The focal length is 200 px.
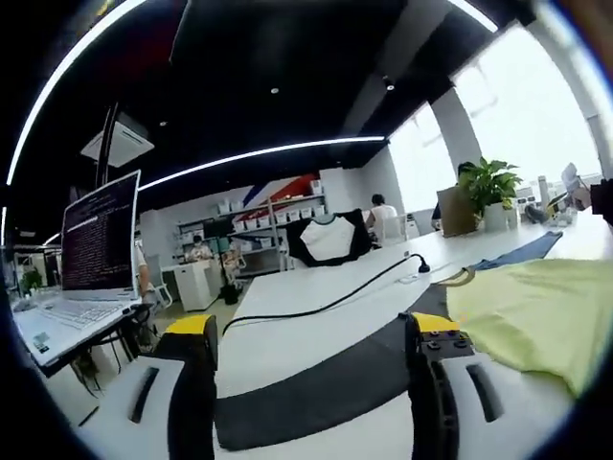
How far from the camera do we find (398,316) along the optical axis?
308 millimetres

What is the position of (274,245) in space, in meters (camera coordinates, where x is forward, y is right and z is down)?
(5.078, -0.999, 0.465)

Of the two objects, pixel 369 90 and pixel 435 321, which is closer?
pixel 435 321

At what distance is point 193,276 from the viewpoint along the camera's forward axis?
2.705 m

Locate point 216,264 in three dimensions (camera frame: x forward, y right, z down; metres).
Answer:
(3.634, -1.918, 0.723)

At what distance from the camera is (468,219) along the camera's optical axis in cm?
84.6

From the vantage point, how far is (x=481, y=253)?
475 mm

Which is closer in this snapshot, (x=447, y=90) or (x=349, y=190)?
(x=447, y=90)

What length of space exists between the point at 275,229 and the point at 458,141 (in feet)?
14.625

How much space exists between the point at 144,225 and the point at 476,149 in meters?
8.181

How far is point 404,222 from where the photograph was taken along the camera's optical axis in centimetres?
278.5

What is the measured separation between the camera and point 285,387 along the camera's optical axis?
18.4 cm

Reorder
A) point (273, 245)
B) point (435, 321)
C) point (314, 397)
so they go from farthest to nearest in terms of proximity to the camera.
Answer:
point (273, 245) > point (314, 397) > point (435, 321)

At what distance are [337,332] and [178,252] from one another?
6036 mm

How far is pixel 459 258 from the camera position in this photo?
518 millimetres

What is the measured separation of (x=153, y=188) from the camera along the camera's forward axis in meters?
4.016

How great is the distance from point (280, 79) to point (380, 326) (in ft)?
8.998
